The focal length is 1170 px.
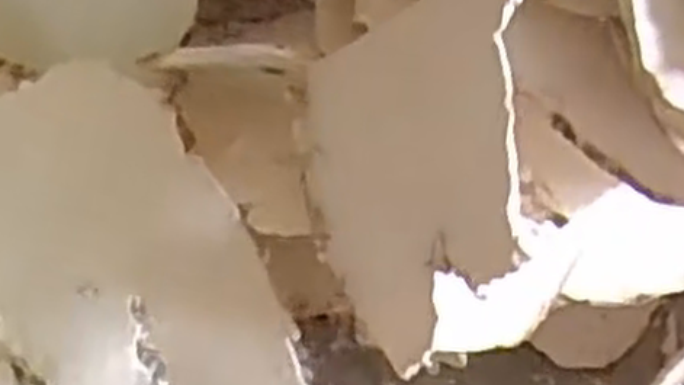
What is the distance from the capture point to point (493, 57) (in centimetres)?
32.3

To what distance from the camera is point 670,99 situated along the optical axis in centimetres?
30.5

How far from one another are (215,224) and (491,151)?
114mm

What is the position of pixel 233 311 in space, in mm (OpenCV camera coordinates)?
(-37, 40, 401)

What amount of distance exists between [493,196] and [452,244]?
22 millimetres

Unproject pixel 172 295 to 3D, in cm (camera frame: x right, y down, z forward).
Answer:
(-5.8, 3.5, 41.0)

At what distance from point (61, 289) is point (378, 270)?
4.95 inches

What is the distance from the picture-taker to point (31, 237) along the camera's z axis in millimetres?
425

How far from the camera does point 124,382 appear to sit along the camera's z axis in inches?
16.40

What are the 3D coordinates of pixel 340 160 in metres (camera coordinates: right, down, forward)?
(0.000, -0.010, 0.368)

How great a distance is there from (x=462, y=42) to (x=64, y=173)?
0.162 m

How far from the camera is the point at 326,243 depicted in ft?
1.224

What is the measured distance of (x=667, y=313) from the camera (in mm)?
448

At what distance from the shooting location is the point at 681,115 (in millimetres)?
308

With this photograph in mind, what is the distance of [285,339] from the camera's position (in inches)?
15.67

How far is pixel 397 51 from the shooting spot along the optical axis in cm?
34.8
